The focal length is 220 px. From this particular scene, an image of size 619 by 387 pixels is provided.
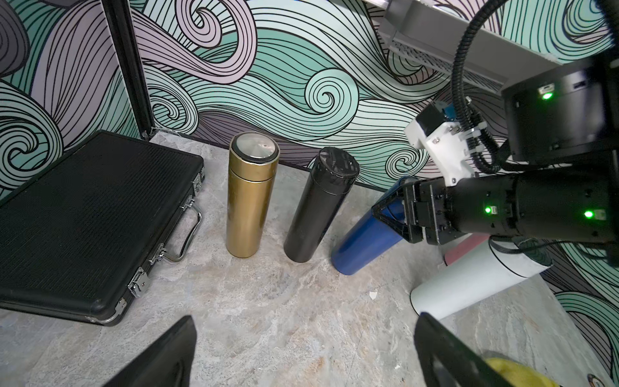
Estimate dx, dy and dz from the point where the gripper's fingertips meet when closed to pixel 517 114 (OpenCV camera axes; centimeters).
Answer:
(16.4, -11.1, 7.2)

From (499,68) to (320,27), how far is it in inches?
12.58

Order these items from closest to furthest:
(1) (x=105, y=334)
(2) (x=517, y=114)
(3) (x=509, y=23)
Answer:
(2) (x=517, y=114) → (1) (x=105, y=334) → (3) (x=509, y=23)

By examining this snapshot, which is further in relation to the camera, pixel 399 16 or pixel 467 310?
pixel 467 310

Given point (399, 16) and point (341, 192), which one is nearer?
point (341, 192)

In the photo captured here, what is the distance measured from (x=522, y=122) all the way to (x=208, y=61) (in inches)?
21.90

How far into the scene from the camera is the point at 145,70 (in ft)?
1.66

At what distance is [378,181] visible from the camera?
2.298 ft

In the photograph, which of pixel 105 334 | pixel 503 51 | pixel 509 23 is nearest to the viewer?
pixel 105 334

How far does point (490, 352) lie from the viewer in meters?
0.43

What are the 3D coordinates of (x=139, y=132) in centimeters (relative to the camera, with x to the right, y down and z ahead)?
(-44.7, -16.5, 58.2)

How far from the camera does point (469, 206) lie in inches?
8.52

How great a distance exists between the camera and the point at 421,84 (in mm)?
506

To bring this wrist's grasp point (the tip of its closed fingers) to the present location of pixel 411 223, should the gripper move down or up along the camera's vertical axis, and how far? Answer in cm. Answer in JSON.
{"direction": "up", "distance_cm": 2.2}

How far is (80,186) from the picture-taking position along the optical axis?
0.34 metres

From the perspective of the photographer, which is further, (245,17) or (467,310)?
(467,310)

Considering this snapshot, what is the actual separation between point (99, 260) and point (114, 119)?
35.7 centimetres

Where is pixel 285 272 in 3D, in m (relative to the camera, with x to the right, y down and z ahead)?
(-0.038, 0.135, 0.419)

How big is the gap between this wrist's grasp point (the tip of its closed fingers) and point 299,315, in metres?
0.32

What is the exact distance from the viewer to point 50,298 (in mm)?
251

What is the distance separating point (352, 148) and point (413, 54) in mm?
297

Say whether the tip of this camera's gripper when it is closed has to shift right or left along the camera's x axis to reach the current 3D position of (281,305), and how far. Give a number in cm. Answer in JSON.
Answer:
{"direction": "left", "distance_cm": 4.1}

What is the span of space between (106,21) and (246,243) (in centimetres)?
48.1

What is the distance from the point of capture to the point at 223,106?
0.56 meters

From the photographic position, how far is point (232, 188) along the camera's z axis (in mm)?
293

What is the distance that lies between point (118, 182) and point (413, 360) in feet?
1.92

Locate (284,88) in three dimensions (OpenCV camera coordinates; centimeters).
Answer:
(-5.1, -24.7, 52.5)
